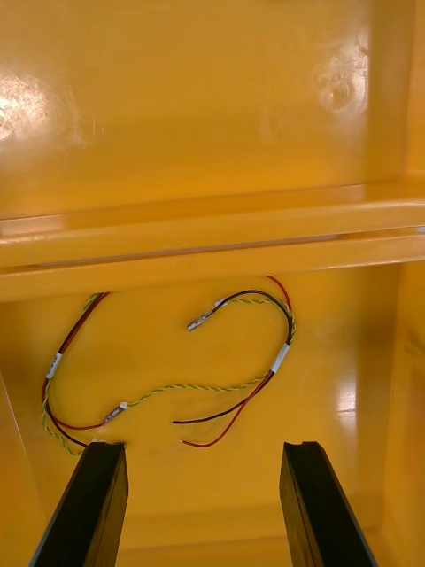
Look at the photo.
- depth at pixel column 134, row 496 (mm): 301
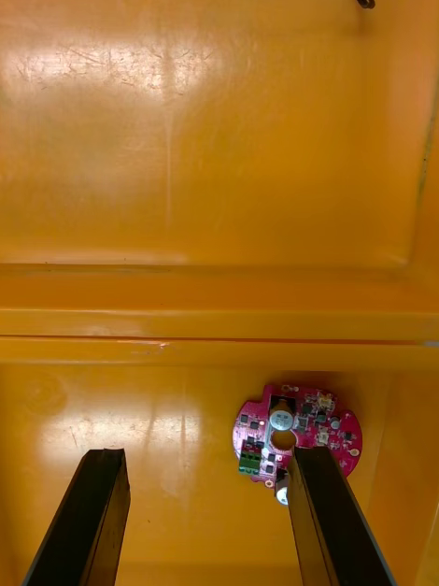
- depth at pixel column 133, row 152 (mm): 213
